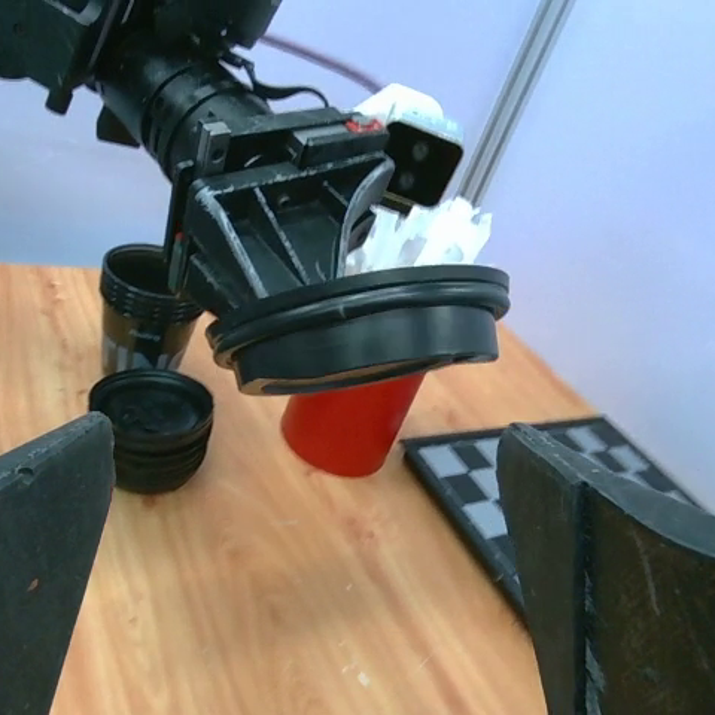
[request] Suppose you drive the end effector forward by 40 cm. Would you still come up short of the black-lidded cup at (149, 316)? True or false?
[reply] False
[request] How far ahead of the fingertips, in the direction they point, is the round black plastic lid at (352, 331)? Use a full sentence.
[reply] The forward offset of the round black plastic lid at (352, 331) from the gripper's fingertips along the approach axis is 0.032 m.
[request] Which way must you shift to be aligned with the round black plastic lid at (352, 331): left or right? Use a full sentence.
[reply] Compared with the jaws, the round black plastic lid at (352, 331) is off to the right.
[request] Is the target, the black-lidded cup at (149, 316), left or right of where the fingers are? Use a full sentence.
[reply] Compared with the jaws, the black-lidded cup at (149, 316) is off to the left.
